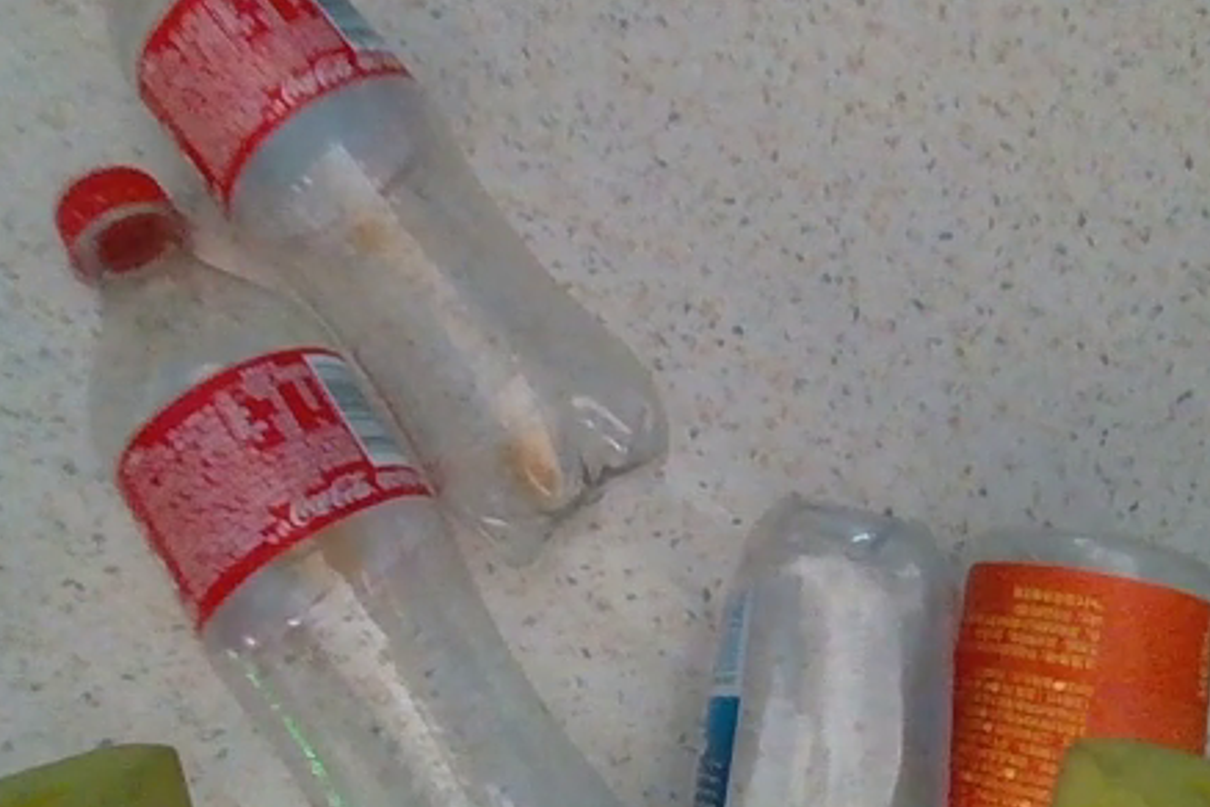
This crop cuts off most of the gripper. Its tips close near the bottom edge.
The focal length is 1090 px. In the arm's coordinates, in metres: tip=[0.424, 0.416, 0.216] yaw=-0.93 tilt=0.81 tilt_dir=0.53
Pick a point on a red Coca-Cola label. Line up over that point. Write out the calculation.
Red Coca-Cola label: pixel (272, 451)
Going straight down, the gripper lands at: (545, 789)
Error right in the picture ≈ -0.062 m
Error up in the picture ≈ 0.071 m
Picture right, in the arm's axes = (cos(yaw), sin(yaw)) = (cos(-0.93), sin(-0.93)) = (0.598, -0.802)
Picture up, in the arm's axes = (-sin(yaw), cos(yaw)) = (0.802, 0.598)
Move = error right · picture right + error up · picture up = -0.062 · (0.598, -0.802) + 0.071 · (0.802, 0.598) = (0.020, 0.092) m
Target = tip + move = (0.424, 0.416) + (0.020, 0.092) = (0.444, 0.508) m
Distance to move = √(0.020² + 0.092²) = 0.094 m
Lined up already (within 0.02 m)? 0.094 ≥ 0.02, so no
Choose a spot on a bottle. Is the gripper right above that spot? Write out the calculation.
Bottle: pixel (327, 156)
Going straight down, the gripper lands at: (545, 789)
Error right in the picture ≈ -0.055 m
Error up in the picture ≈ 0.144 m
Picture right, in the arm's axes = (cos(yaw), sin(yaw)) = (cos(-0.93), sin(-0.93)) = (0.598, -0.802)
Picture up, in the arm's axes = (-sin(yaw), cos(yaw)) = (0.802, 0.598)
Move = error right · picture right + error up · picture up = -0.055 · (0.598, -0.802) + 0.144 · (0.802, 0.598) = (0.083, 0.130) m
Target = tip + move = (0.424, 0.416) + (0.083, 0.130) = (0.507, 0.546) m
Distance to move = √(0.083² + 0.130²) = 0.154 m
Lined up (within 0.02 m)? 0.154 ≥ 0.02, so no
